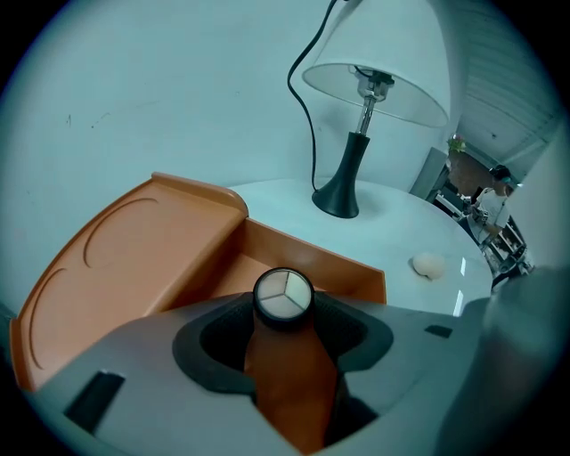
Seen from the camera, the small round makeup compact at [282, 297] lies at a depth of 94 mm.
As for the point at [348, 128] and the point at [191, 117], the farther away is the point at [348, 128].
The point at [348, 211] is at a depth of 234 mm.
